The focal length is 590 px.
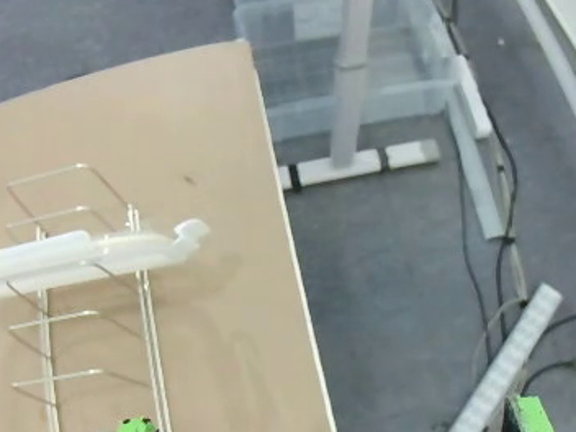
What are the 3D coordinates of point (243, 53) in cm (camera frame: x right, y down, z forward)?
(-4.9, -17.2, 61.2)

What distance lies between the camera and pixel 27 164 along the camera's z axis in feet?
1.83

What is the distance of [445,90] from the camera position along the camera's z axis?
65.03 inches

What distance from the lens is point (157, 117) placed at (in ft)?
1.90

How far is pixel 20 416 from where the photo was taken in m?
0.44

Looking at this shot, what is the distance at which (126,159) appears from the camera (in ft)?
1.82

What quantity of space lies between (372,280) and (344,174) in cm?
30.8

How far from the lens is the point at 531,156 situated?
5.271 ft

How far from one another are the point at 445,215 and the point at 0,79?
1.51m

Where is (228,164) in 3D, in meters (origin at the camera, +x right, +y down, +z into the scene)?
(-0.056, -0.048, 0.549)

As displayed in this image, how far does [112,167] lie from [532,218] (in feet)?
4.18

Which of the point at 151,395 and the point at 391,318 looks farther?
the point at 391,318

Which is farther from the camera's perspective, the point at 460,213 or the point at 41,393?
the point at 460,213

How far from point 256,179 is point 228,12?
1.55 meters

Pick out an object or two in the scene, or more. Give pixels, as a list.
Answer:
- wire racks [92,328]

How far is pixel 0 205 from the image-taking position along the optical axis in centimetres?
53.6

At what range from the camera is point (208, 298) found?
19.25 inches

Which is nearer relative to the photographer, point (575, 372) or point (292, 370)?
point (292, 370)
